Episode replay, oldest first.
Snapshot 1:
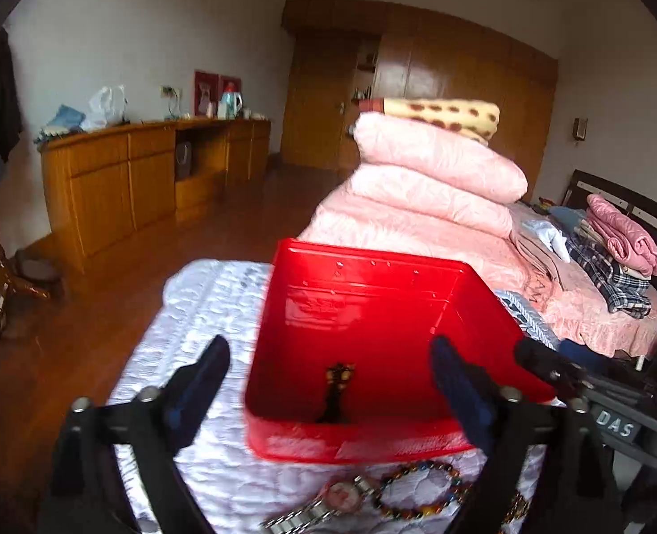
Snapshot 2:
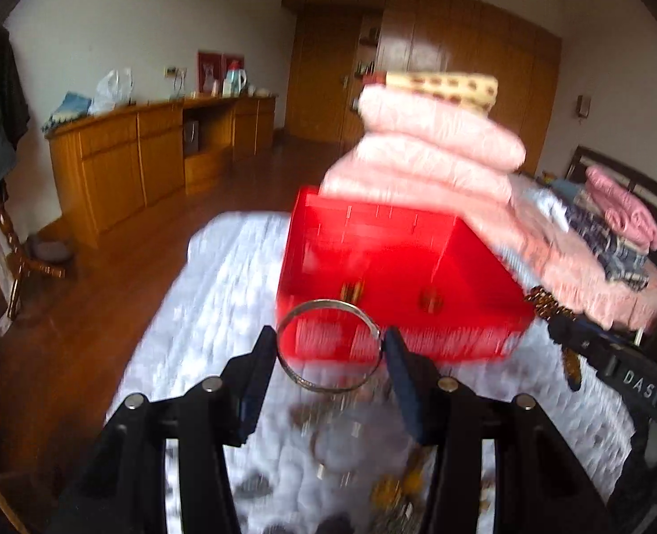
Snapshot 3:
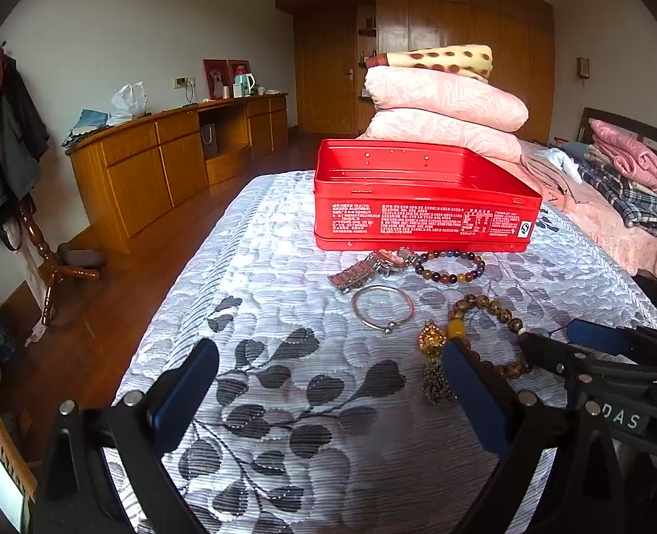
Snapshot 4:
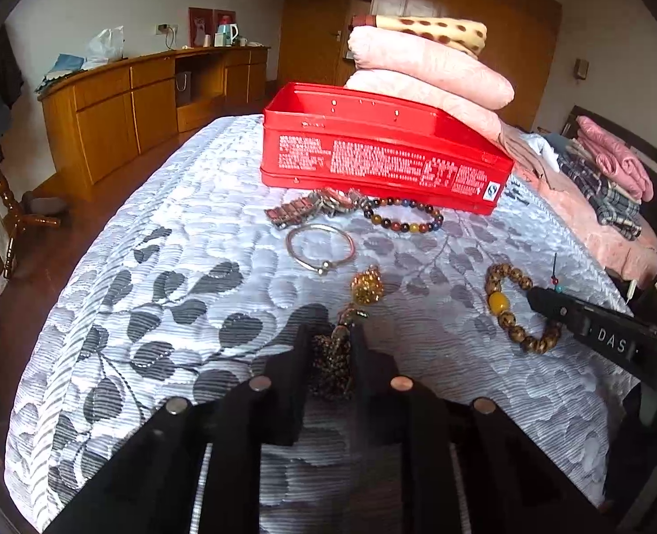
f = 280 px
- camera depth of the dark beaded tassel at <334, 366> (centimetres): 12
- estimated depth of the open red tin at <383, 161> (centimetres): 22
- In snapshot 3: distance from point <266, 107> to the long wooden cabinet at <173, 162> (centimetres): 130
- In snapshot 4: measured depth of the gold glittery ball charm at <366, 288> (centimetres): 15
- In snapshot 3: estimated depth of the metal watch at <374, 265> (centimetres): 22
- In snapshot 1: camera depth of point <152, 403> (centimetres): 6
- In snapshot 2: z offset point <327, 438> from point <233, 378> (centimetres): 9
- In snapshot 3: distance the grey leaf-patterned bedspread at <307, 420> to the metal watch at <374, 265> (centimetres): 13
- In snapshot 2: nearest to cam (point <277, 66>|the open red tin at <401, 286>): open red tin at <401, 286>
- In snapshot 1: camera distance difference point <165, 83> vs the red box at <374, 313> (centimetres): 115
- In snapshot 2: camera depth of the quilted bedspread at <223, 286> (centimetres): 29
